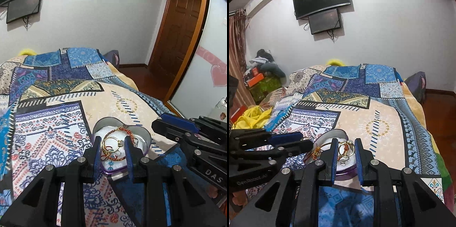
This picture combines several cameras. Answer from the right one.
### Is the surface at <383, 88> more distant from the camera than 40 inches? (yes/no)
No

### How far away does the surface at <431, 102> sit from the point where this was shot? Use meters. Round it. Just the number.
1.14

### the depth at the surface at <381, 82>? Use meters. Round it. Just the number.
0.58

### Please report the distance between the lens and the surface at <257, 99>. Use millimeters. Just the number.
1420

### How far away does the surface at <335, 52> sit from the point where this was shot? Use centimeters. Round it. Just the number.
127

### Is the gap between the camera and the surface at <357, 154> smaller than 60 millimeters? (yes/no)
No

